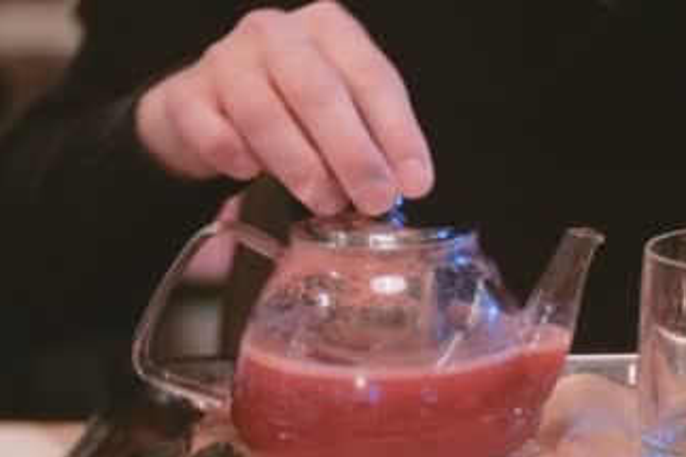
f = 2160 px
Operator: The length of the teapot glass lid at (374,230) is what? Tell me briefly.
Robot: close to 2.4 in
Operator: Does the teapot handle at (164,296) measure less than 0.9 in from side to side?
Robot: no
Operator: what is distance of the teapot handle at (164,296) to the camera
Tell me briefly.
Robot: Approximately 34.7 in.
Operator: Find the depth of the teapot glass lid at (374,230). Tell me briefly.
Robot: Roughly 33.1 in from the viewpoint.
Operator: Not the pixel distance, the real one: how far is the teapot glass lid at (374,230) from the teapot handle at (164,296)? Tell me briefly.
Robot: That's roughly 4.0 in.
